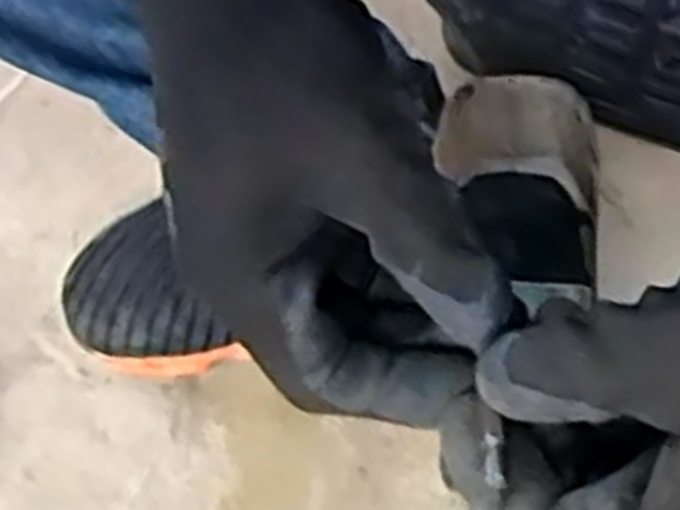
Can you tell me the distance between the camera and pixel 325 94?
0.883 feet

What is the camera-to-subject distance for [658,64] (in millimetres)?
547

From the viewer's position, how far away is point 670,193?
60.8 centimetres

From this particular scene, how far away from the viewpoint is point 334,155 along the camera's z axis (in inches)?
10.57

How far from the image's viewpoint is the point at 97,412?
635mm

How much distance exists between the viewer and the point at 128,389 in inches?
25.22

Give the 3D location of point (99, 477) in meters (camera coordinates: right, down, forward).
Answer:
(-0.131, 0.123, 0.623)

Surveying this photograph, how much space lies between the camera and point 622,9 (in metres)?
0.536

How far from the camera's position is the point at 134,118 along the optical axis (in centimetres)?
49.3

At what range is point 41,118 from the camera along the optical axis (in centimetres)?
69.3
